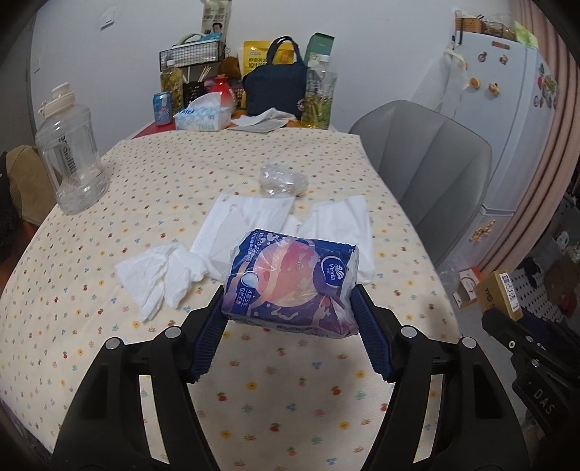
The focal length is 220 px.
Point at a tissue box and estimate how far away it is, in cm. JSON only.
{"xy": [286, 283], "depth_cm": 11.0}
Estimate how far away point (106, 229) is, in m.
0.240
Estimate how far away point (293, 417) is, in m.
0.124
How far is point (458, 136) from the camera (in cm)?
44.9
